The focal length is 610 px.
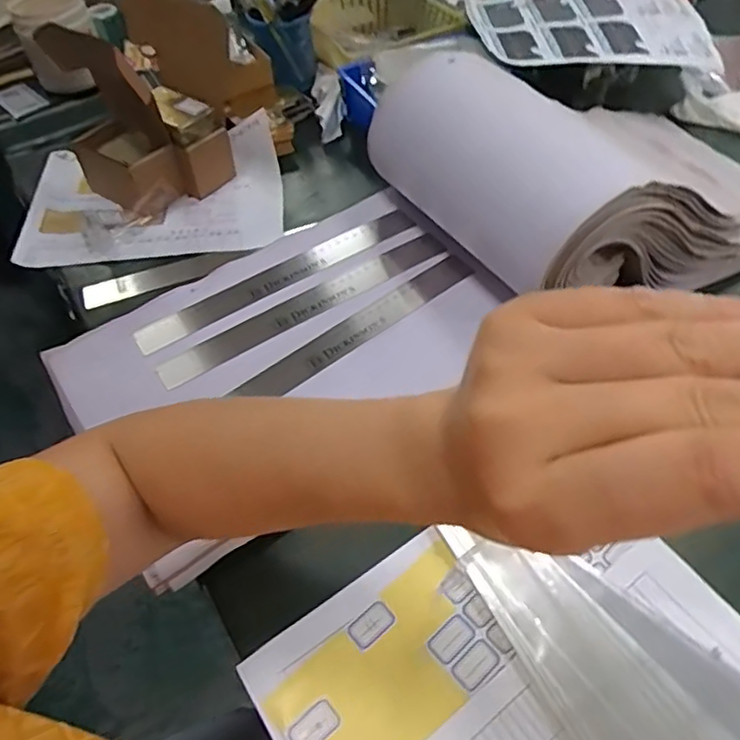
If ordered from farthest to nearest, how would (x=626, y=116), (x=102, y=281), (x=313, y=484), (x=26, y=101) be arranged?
(x=26, y=101) → (x=626, y=116) → (x=102, y=281) → (x=313, y=484)

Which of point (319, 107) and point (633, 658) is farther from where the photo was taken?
point (319, 107)

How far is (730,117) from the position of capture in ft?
2.467

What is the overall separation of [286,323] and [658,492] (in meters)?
0.451

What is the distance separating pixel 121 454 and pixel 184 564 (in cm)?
15.6

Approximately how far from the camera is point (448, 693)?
39.2 centimetres

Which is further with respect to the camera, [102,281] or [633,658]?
[102,281]

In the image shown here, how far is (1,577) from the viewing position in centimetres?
24.8

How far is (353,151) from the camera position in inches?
30.99

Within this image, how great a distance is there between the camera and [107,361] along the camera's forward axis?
0.539 metres

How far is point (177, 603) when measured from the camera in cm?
111.5

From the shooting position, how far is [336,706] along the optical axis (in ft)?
1.283

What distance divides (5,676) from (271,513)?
0.416 ft

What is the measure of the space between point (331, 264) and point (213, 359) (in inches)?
5.84

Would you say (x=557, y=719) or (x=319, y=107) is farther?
(x=319, y=107)

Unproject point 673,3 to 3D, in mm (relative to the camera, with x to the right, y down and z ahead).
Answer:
(390, -470, 782)

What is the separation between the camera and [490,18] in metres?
0.792

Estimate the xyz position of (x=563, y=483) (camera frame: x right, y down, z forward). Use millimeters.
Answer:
(43, 25, 137)

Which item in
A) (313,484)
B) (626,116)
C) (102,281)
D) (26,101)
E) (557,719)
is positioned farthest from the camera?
(26,101)

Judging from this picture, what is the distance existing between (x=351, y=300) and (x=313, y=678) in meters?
0.314

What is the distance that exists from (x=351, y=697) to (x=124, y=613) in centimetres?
84.1

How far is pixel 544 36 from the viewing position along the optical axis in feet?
2.428

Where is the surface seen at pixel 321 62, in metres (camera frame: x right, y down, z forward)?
(-0.070, -0.437, 0.866)
